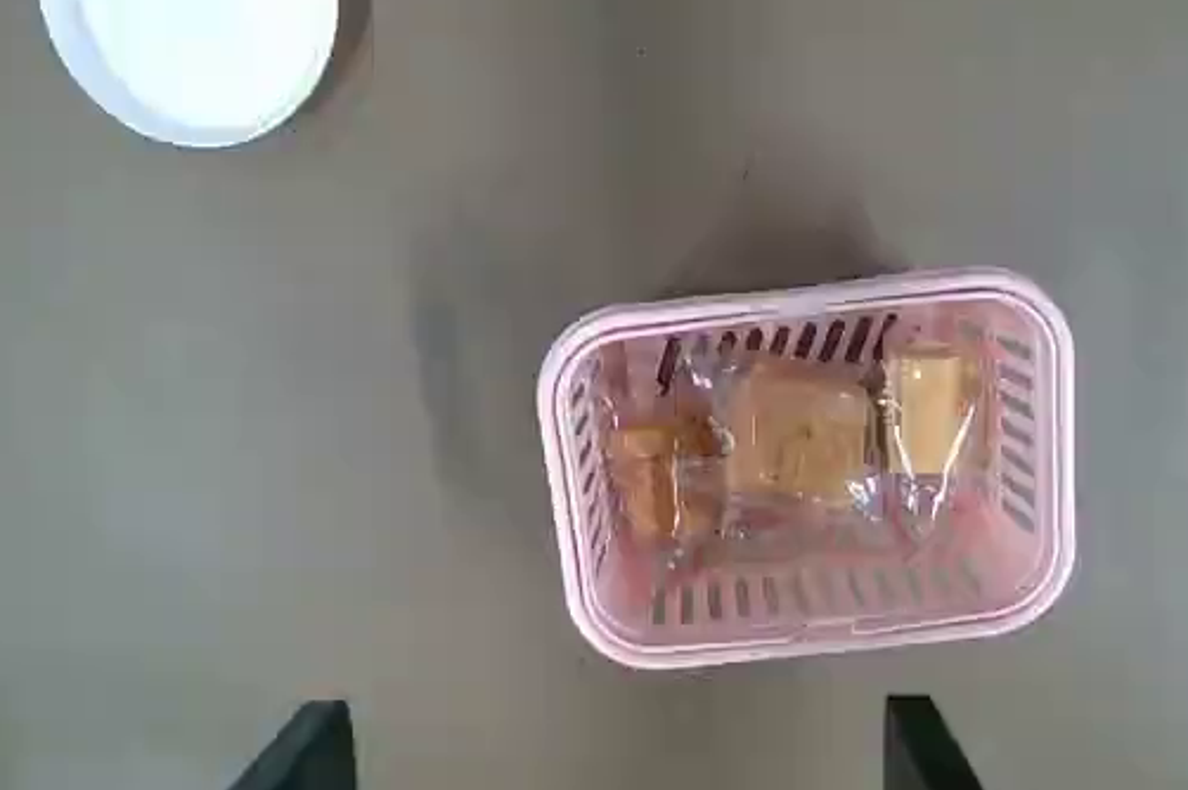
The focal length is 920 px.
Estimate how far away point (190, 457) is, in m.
0.638
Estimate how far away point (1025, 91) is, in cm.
57.5
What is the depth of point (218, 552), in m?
0.653
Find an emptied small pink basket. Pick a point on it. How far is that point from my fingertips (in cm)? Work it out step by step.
Where the fingertips would meet: pixel (627, 703), depth ~ 15.6 cm
Emptied small pink basket: pixel (997, 568), depth ~ 54.6 cm
Forward = object depth - fingertip depth = 54.6 - 15.6 = 39.0 cm
Right of the fingertips ~ 20.0 cm
Down from the fingertips ~ 5.7 cm
Distance = sqrt(forward**2 + right**2 + down**2) = sqrt(39.0**2 + 20.0**2 + 5.7**2) = 44.2 cm
